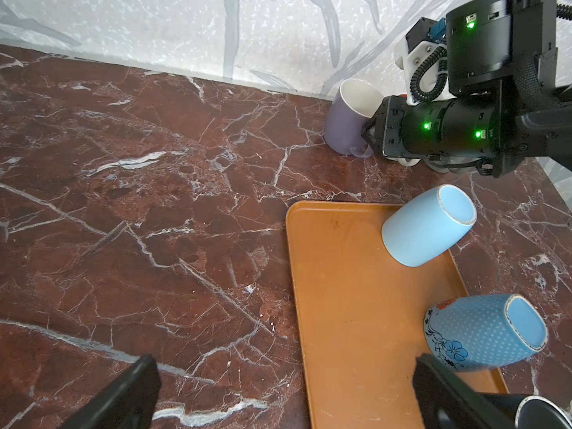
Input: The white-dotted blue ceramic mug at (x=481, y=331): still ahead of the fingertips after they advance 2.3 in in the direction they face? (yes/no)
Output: yes
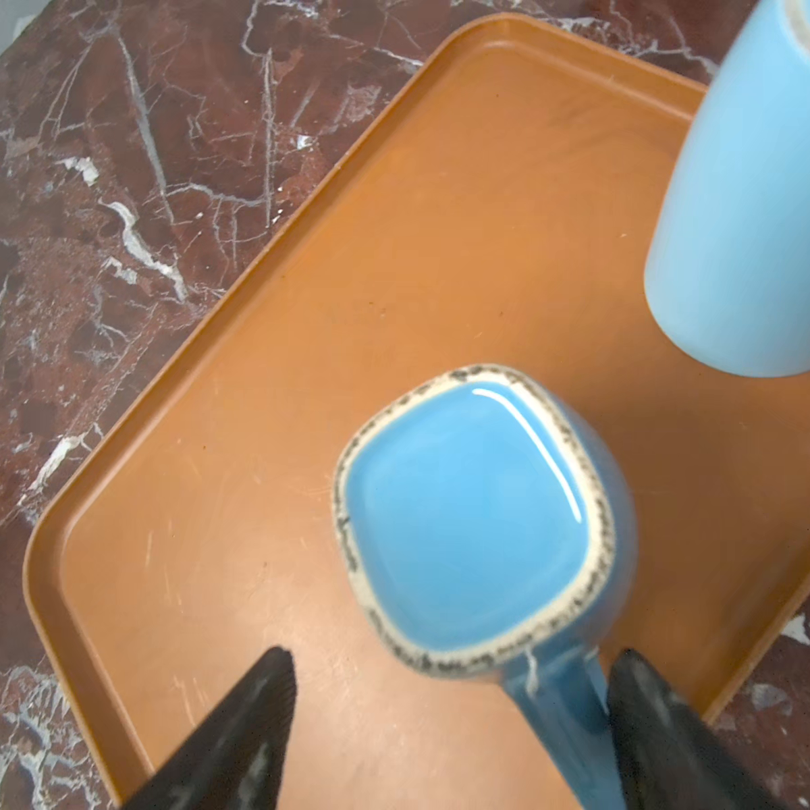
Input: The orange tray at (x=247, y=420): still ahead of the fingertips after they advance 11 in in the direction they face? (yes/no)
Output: no
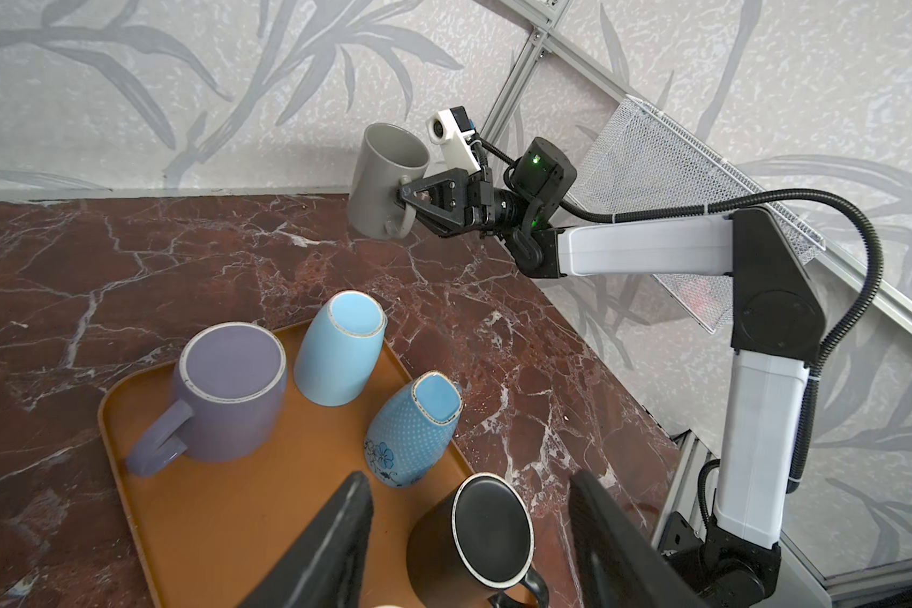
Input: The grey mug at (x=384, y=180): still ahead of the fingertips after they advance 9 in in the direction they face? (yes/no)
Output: yes
